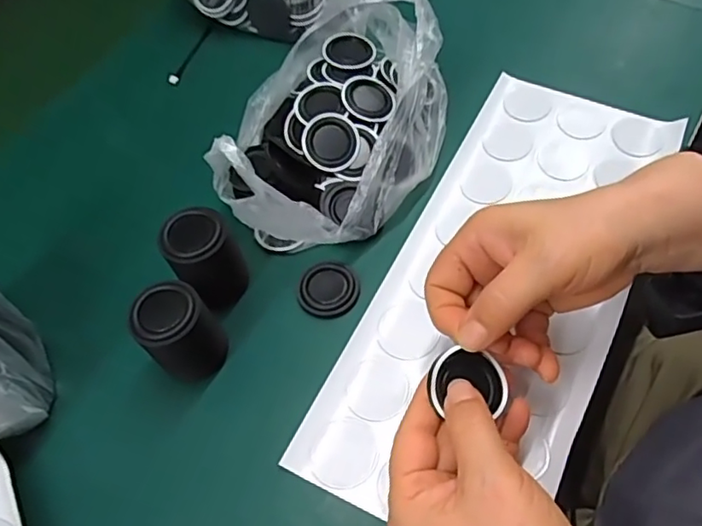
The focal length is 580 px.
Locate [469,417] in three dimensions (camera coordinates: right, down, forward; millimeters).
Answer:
(53, 68, 251)

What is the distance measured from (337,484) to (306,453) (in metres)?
0.02

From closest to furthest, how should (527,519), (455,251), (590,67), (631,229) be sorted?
(527,519) < (631,229) < (455,251) < (590,67)

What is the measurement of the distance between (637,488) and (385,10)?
0.37 meters

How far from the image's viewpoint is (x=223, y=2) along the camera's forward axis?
1.619ft

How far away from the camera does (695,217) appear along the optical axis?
268mm

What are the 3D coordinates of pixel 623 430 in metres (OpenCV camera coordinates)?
(0.229, 0.141, 0.468)

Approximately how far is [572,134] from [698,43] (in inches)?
5.74

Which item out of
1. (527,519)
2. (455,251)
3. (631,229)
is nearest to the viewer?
(527,519)

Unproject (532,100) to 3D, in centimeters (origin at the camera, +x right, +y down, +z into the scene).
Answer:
(13.6, -12.1, 43.6)

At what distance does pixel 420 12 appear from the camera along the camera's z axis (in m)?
0.39

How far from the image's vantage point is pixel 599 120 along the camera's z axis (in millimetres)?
419

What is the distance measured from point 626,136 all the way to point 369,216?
196 millimetres

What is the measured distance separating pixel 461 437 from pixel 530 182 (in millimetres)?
216

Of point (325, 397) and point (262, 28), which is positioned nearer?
point (325, 397)

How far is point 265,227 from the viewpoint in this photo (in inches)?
14.25

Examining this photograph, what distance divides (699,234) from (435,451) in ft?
0.55

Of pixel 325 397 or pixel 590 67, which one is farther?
pixel 590 67

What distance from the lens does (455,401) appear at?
262 millimetres

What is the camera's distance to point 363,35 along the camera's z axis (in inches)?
17.71

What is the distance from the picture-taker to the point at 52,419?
0.35m

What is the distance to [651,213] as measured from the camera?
26.4 cm

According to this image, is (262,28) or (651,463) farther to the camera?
(262,28)
